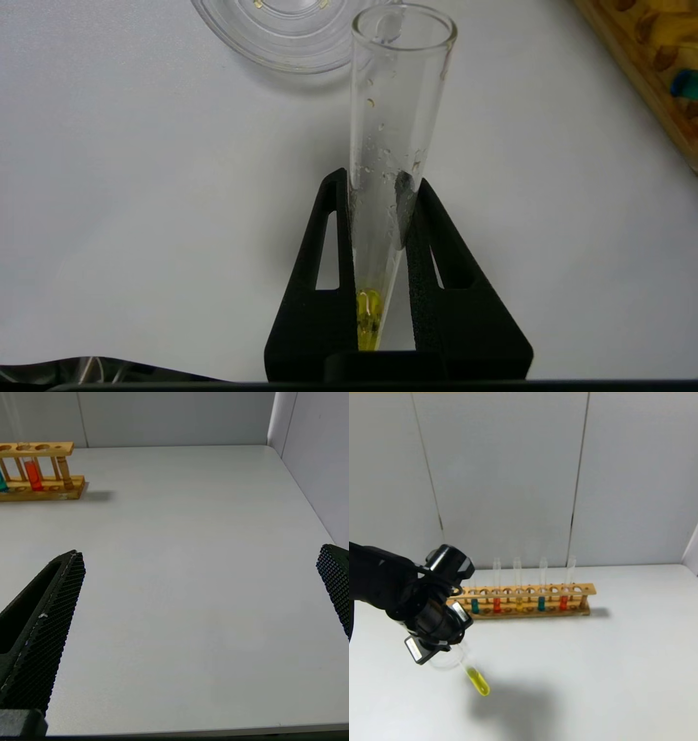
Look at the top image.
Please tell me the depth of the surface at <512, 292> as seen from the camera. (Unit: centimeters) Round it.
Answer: Depth: 32 centimeters.
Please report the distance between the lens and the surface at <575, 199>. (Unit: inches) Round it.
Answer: Roughly 11 inches from the viewpoint.
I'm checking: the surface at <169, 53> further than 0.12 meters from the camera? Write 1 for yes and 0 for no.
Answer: 1
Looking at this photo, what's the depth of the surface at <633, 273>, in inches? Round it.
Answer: 14 inches or so.
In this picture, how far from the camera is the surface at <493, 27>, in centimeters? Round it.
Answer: It's about 21 centimeters away.
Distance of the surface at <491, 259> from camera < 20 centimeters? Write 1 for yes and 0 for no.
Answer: 0
